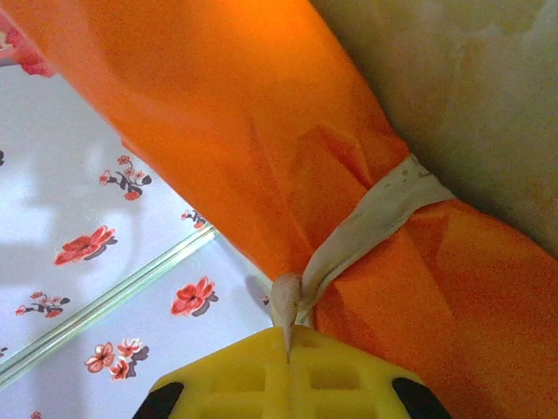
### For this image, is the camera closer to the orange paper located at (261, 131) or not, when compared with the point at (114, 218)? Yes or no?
Yes.

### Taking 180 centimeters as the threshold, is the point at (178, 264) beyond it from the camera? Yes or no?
No.

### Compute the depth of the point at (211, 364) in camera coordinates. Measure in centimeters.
6.9 centimeters.

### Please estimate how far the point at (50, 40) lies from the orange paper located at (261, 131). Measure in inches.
3.1 inches.

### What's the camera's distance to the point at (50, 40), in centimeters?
10.4 centimeters.

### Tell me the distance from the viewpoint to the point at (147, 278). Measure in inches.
33.3 inches.

